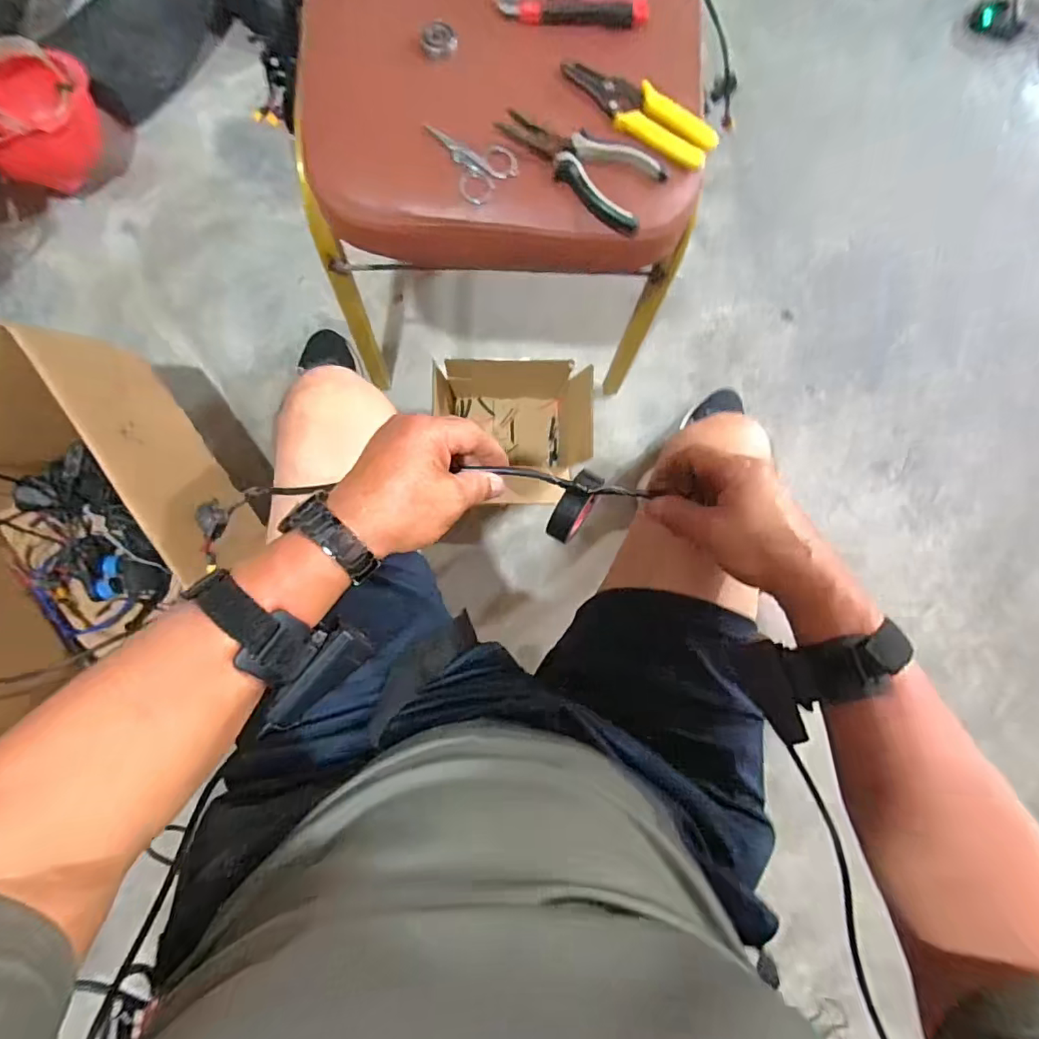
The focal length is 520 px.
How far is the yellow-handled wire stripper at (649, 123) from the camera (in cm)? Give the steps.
Edge pixels: (562, 63), (705, 164)
Physical size parallel to the image plane ≈ 16.1 cm
Size in the image = √((705 − 562)² + (164 − 63)²) = 175 px
Distance = focal length × physical size / size in the image = 520 × 16.1 / 175 = 47.8 cm
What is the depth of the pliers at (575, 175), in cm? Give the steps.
Edge pixels: (497, 128), (637, 217)
Physical size parallel to the image plane ≈ 14.9 cm
Size in the image = √((637 − 497)² + (217 − 128)²) = 166 px
Distance = focal length × physical size / size in the image = 520 × 14.9 / 166 = 46.7 cm
